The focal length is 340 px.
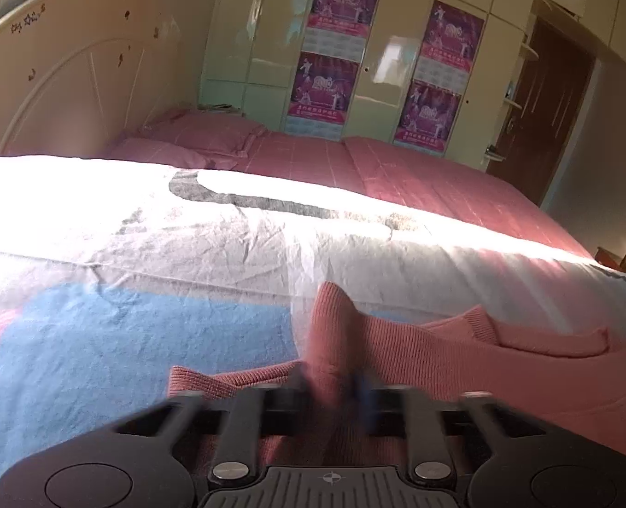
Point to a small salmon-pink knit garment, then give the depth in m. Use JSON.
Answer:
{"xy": [493, 366], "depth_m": 0.154}

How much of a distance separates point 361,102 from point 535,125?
6.096ft

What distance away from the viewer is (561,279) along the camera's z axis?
28.6cm

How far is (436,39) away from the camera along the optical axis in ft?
6.287

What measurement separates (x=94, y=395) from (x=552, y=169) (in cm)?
392.4

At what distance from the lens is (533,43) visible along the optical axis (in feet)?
7.147

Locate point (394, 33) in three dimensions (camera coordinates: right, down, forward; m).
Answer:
(0.505, -1.477, 1.901)

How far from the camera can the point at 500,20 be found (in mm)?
1784

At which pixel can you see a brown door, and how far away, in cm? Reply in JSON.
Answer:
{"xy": [548, 108], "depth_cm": 254.7}

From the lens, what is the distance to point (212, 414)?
8.3 cm

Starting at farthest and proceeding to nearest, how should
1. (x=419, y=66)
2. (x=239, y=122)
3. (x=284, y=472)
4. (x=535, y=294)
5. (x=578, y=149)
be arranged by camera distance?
1. (x=578, y=149)
2. (x=419, y=66)
3. (x=239, y=122)
4. (x=535, y=294)
5. (x=284, y=472)

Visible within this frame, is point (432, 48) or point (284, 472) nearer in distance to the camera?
point (284, 472)

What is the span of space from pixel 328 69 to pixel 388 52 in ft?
1.360

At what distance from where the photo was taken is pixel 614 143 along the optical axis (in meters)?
2.187

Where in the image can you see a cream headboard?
(69,76)

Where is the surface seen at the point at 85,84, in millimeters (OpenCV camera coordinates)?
(-659, -506, 748)

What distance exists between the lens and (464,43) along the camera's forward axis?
75.62 inches

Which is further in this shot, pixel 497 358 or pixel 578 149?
pixel 578 149

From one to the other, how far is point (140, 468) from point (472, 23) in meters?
2.685

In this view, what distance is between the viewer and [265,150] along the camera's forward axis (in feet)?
4.504

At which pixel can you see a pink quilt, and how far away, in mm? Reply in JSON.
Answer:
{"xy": [401, 177], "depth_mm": 1204}
